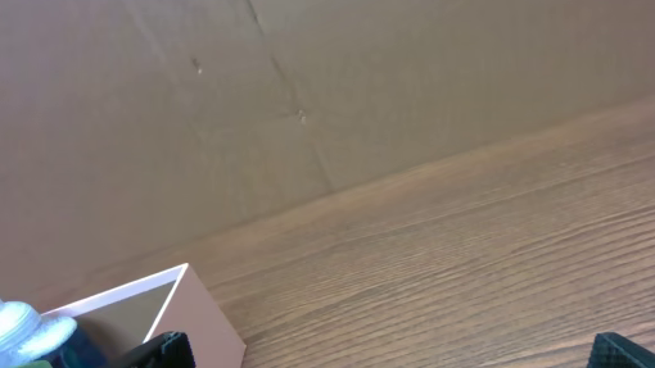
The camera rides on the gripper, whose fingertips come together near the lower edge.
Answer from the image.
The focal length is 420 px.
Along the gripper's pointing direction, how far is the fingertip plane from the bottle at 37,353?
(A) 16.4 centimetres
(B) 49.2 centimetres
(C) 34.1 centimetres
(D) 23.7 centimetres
A
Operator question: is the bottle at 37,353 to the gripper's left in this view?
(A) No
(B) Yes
B
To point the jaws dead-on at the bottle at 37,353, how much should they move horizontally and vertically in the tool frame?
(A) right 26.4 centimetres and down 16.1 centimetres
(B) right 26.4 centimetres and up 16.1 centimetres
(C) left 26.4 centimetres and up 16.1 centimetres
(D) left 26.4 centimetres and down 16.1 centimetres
D
